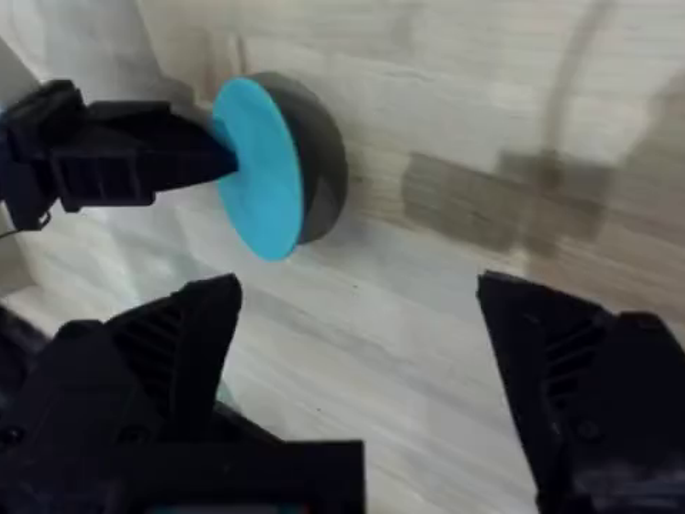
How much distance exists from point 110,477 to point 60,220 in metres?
0.520

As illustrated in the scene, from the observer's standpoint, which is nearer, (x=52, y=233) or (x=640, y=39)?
(x=640, y=39)

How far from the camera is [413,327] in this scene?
1.095ft

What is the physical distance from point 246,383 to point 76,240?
9.52 inches

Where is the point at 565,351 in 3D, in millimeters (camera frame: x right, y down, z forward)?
(59, 25, 136)

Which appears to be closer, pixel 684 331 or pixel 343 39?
pixel 684 331

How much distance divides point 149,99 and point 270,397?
0.261 meters

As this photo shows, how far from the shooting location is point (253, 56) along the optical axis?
32.4 cm

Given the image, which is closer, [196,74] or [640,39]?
[640,39]

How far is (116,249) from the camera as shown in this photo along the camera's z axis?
1.655 ft

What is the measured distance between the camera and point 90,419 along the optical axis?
0.114m

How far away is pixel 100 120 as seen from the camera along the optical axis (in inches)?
13.04

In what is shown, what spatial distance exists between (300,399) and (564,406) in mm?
338

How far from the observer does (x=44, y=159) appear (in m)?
0.296

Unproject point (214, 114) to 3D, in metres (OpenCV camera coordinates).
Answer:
(-0.086, -0.096, 0.352)

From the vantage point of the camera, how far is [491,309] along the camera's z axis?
0.169 metres

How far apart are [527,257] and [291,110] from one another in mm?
165

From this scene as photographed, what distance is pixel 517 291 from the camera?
0.165 metres

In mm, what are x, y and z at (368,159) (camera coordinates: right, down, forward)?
(16, -57, 305)

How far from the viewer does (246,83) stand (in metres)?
0.308

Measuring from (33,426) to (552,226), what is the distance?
0.752 feet

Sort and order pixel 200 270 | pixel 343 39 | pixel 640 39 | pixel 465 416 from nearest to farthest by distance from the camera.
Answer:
pixel 640 39, pixel 343 39, pixel 465 416, pixel 200 270

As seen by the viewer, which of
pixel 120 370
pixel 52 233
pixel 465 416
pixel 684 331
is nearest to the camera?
pixel 120 370
